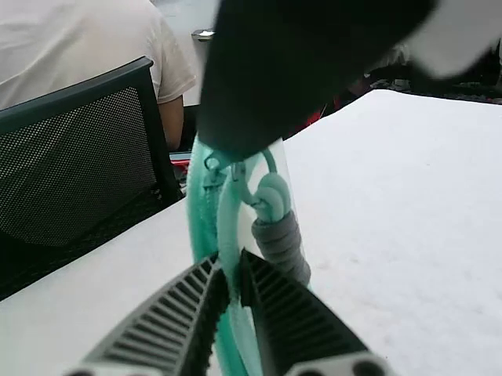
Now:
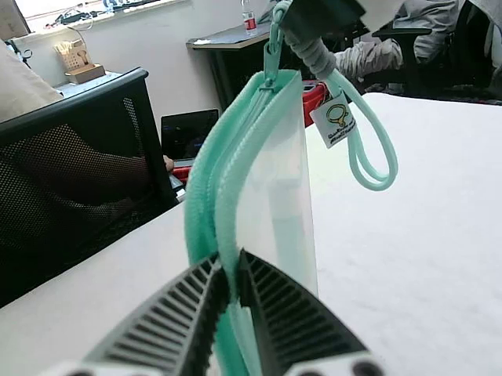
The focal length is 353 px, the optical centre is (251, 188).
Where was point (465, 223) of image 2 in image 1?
[471, 223]
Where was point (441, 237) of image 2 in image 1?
[446, 237]
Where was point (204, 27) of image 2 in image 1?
[210, 18]
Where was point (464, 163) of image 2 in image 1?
[472, 162]
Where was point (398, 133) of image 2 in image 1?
[406, 130]
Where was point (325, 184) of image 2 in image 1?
[330, 180]
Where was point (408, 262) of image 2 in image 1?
[412, 261]
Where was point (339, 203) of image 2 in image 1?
[344, 199]
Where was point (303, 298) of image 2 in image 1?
on the gripper
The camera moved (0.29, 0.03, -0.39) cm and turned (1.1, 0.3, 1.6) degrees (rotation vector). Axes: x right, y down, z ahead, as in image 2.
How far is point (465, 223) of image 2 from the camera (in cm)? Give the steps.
Same point in image 1: (471, 223)
Lens distortion: small
Without the rotation = (471, 223) rotated by (-1.1, -0.3, -1.6) degrees = (470, 224)
Shift in x = 470 − 465 = 5 px, too small to triangulate
Depth ≈ 34.3 cm
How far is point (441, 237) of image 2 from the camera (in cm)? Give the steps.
Same point in image 1: (446, 237)
Lens distortion: small
Without the rotation = (446, 237) rotated by (-1.1, -0.3, -1.6) degrees = (446, 238)
Shift in x = 446 − 441 = 5 px, too small to triangulate
Depth ≈ 33.5 cm
